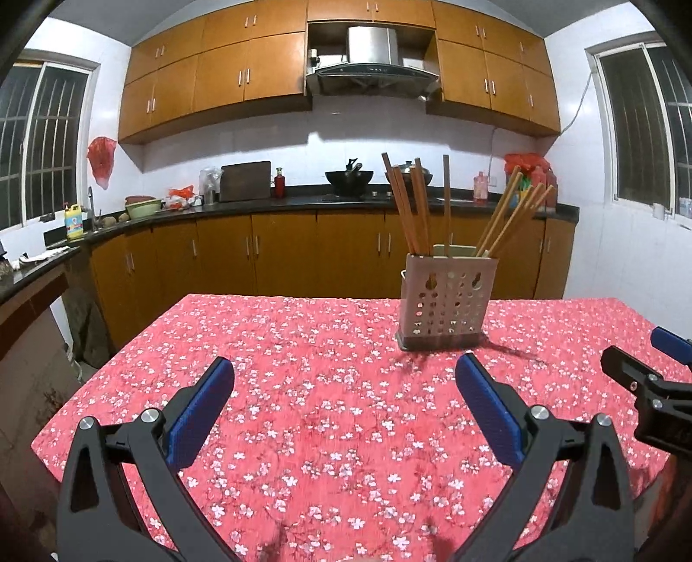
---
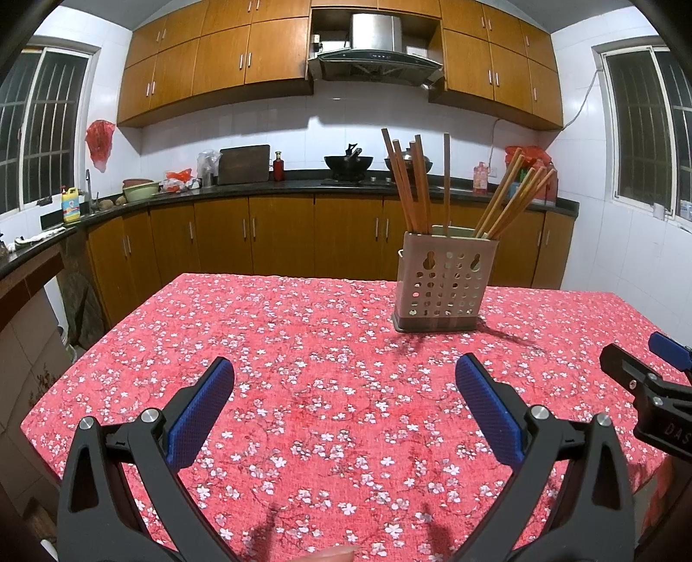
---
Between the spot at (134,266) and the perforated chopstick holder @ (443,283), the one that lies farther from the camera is the spot at (134,266).
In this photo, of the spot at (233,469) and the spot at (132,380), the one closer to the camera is the spot at (233,469).
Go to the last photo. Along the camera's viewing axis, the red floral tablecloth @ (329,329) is 0.37 metres out.
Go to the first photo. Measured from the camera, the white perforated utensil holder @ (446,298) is 0.35 metres away.
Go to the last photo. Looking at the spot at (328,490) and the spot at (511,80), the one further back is the spot at (511,80).
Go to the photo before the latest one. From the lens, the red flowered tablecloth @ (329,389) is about 0.30 metres away.
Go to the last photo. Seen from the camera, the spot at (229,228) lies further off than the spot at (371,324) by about 1.07 metres.
